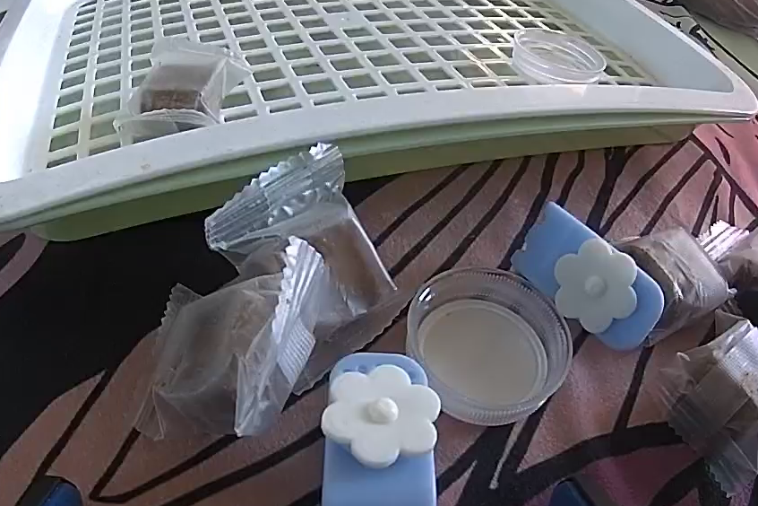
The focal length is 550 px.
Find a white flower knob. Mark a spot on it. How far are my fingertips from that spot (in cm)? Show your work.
Where the fingertips would meet: pixel (311, 467), depth: about 13.1 cm
White flower knob: pixel (381, 416), depth: about 9.9 cm
Ahead = object depth - fingertip depth = 9.9 - 13.1 = -3.2 cm
Right of the fingertips: about 1.3 cm
Down from the fingertips: about -1.8 cm
Distance = sqrt(ahead^2 + right^2 + down^2) = sqrt((-3.2)^2 + 1.3^2 + (-1.8)^2) = 3.9 cm
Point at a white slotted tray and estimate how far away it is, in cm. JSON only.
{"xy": [376, 31], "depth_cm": 22.4}
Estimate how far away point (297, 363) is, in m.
0.109
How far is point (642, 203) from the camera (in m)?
0.172
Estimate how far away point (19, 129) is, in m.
0.172
